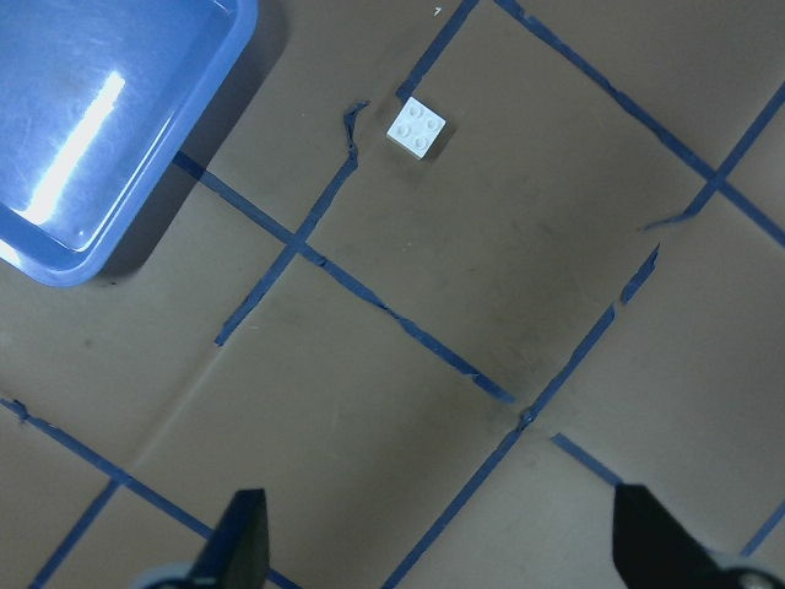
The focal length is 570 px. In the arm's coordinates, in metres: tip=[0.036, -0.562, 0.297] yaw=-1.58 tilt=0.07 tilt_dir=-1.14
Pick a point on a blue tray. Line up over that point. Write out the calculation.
Blue tray: at (111, 80)
Where the gripper would land: (388, 336)
Error right in the picture ≈ -0.201 m
Error up in the picture ≈ 0.197 m
Picture right, in the arm's axes = (cos(yaw), sin(yaw)) = (cos(-1.58), sin(-1.58)) = (-0.009, -1.000)
Picture up, in the arm's axes = (-sin(yaw), cos(yaw)) = (1.000, -0.009)
Move = error right * picture right + error up * picture up = -0.201 * (-0.009, -1.000) + 0.197 * (1.000, -0.009) = (0.199, 0.199) m
Goal = tip + move = (0.036, -0.562) + (0.199, 0.199) = (0.235, -0.363) m
Length of the move = sqrt(0.199^2 + 0.199^2) = 0.281 m
Already lined up (within 0.02 m)? 0.281 >= 0.02, so no
